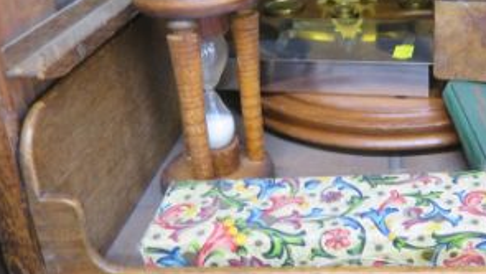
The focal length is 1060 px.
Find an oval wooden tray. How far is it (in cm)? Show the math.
Position in the image: (361, 121)
Edge pixels: (264, 114), (455, 131)
Apparent size = sqrt((455 - 264)**2 + (131 - 114)**2) = 192 px
Real size ~ 15.0 cm
Depth = focal length * real size / apparent size = 1060 * 15.0 / 192 = 82.8 cm
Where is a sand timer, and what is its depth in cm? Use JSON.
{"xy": [206, 63], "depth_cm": 74.8}
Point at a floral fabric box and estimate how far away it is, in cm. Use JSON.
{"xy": [412, 220], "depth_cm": 67.9}
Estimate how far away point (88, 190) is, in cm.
69.2
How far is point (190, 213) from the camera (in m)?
0.693
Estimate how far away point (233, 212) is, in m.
0.693
